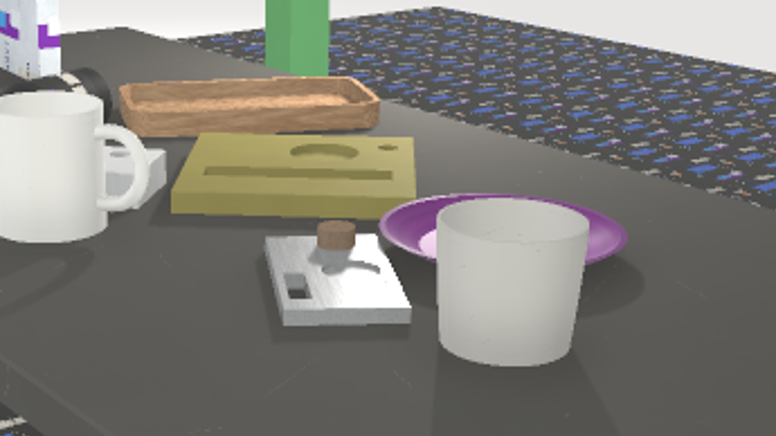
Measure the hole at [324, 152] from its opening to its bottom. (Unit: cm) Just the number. 0.7
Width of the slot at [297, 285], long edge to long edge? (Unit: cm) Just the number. 1.3
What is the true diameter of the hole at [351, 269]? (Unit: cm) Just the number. 3.7
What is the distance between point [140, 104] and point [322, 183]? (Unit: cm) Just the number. 33.1
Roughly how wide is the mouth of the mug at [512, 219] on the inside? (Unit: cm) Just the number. 7.7
